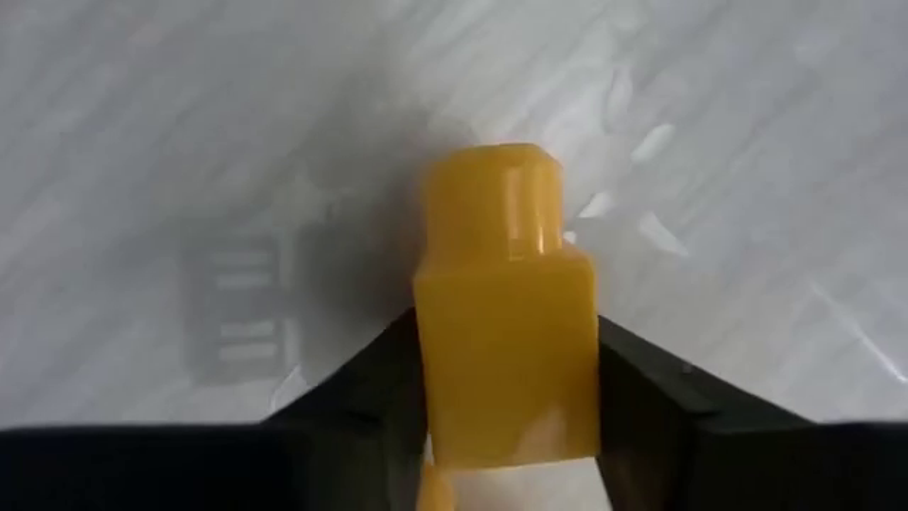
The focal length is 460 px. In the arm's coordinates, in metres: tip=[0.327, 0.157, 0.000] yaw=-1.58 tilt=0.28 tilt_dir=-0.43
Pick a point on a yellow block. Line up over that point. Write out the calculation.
Yellow block: at (507, 341)
Going straight down, the gripper lands at: (496, 332)
Offset right in the picture ≈ -0.004 m
Offset up in the picture ≈ 0.006 m
Picture right, in the arm's axes = (cos(yaw), sin(yaw)) = (cos(-1.58), sin(-1.58)) = (-0.009, -1.000)
Picture up, in the arm's axes = (-sin(yaw), cos(yaw)) = (1.000, -0.009)
Move = offset right × picture right + offset up × picture up = -0.004 × (-0.009, -1.000) + 0.006 × (1.000, -0.009) = (0.006, 0.004) m
New position = tip + move = (0.327, 0.157) + (0.006, 0.004) = (0.333, 0.161) m
Length of the move = √(0.006² + 0.004²) = 0.007 m
Lined up to begin with (within 0.02 m)? 0.007 < 0.02, so yes
